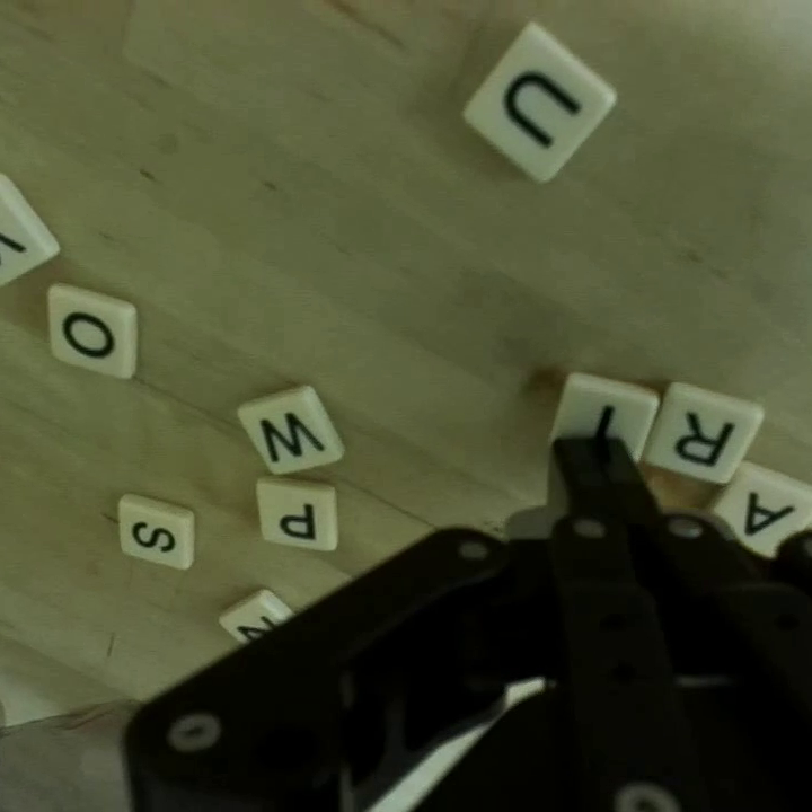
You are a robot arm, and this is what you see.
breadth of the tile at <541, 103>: 2 cm
